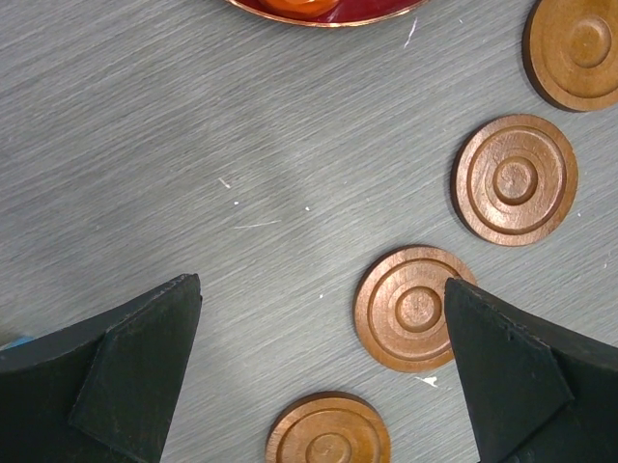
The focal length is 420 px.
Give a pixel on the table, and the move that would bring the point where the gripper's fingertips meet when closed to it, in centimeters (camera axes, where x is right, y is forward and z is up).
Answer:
(93, 164), offset (-16.4, 16.7, 6.9)

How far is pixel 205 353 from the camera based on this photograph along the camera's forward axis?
0.344 metres

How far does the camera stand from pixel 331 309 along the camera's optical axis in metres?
0.348

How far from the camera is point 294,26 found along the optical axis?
1.034ft

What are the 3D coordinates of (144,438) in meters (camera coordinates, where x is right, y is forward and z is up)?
(-0.041, 0.106, -0.052)

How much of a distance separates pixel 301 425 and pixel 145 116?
0.278 meters

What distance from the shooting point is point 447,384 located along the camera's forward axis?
0.368 metres

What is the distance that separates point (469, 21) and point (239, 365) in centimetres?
33.5

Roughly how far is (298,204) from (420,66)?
14.6cm

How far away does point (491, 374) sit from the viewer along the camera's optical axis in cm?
10.4

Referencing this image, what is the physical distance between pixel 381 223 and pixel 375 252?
0.025 meters

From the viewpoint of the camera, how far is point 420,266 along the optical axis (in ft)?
1.119

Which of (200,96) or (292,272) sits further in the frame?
(292,272)

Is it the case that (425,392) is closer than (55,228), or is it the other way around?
(55,228)

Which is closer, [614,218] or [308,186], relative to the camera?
[308,186]

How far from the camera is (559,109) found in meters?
0.342

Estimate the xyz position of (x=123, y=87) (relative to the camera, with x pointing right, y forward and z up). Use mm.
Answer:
(-136, 311, 106)

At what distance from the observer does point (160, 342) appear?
0.116m
